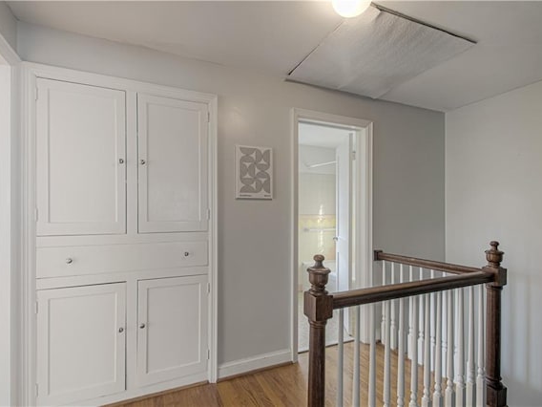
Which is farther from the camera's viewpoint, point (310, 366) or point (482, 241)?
point (482, 241)

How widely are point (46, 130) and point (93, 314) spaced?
1.12 meters

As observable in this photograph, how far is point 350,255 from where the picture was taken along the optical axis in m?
2.95

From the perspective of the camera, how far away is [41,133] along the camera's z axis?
5.48ft

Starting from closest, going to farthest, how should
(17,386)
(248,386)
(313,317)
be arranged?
(313,317)
(17,386)
(248,386)

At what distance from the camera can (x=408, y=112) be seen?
2984 mm

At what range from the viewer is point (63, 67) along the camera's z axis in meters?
1.73

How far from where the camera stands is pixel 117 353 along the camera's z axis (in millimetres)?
1827

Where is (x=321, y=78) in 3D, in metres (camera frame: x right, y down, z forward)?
(0.40, -0.99, 2.36)

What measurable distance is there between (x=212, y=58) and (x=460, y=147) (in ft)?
8.39

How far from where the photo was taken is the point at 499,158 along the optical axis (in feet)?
8.95

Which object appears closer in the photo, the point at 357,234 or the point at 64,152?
the point at 64,152

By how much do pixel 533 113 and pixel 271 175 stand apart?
223cm

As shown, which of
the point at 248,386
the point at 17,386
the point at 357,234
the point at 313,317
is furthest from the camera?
the point at 357,234

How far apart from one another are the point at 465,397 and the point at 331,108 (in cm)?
220

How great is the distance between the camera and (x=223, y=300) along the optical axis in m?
2.16

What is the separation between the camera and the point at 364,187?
2746 millimetres

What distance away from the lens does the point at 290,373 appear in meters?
2.26

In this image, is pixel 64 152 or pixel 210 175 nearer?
pixel 64 152

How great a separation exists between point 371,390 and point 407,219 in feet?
6.40

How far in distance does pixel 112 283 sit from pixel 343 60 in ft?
6.94

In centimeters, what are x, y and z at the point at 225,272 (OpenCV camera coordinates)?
(-33, 51, 217)

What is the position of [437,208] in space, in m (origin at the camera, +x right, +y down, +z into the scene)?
(1.72, 0.05, 3.12)
